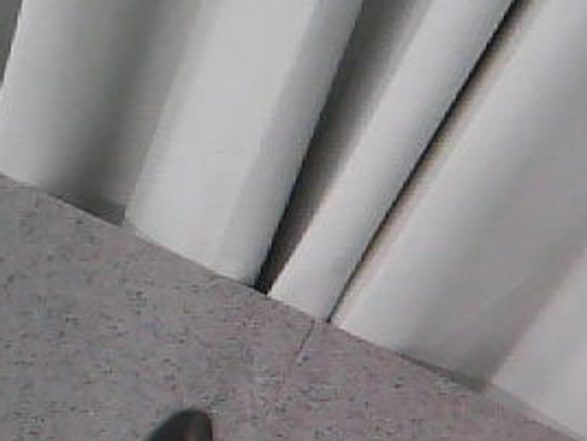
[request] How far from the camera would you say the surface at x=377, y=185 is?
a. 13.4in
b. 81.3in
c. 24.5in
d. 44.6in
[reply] c.
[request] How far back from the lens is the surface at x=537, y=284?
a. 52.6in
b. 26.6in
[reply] b.
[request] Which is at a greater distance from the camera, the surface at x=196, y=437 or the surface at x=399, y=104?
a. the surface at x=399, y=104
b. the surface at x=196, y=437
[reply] a.
